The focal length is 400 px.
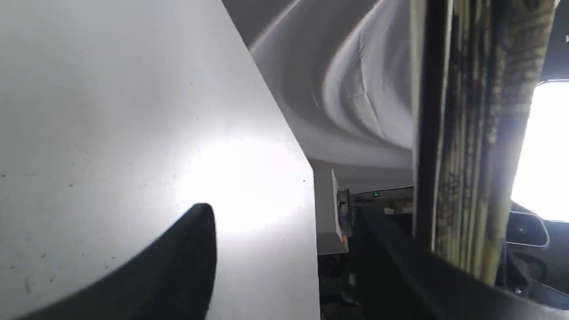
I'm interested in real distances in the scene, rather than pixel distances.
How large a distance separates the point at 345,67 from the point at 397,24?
29.1 centimetres

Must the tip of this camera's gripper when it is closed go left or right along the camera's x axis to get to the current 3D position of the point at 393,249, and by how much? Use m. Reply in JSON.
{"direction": "right", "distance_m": 0.023}

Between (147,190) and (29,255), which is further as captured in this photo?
(147,190)

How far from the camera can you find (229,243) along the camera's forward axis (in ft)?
1.221

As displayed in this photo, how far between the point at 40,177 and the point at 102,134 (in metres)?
0.049

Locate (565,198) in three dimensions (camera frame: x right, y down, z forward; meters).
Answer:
(1.727, 0.378, 2.438)

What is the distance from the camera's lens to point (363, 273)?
4.30 inches

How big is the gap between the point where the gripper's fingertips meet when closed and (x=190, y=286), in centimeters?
3.7

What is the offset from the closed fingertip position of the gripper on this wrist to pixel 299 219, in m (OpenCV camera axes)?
(0.031, 0.109, 0.547)

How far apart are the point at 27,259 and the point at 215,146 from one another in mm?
216

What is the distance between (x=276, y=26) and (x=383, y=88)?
778 mm

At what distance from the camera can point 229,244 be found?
0.370 meters

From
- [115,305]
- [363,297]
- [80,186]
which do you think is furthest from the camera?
[80,186]

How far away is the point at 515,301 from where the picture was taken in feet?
0.220

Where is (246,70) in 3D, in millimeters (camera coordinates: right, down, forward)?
(-42, -82, 501)

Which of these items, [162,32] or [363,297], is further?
[162,32]

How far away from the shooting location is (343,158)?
102.99 inches

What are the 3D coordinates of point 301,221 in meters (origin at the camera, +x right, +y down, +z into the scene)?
(0.037, 0.145, 0.681)

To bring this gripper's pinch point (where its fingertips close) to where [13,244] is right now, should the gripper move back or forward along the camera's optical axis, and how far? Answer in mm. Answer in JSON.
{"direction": "forward", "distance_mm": 36}

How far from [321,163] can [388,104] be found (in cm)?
67.4

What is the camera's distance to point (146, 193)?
0.255 metres

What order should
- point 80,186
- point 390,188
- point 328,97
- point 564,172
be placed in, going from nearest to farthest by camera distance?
point 80,186 → point 328,97 → point 564,172 → point 390,188

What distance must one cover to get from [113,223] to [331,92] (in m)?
1.786

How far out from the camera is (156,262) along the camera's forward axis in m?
0.082

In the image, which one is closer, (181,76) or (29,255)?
(29,255)

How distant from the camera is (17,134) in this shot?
0.169 metres

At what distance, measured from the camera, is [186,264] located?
0.088 meters
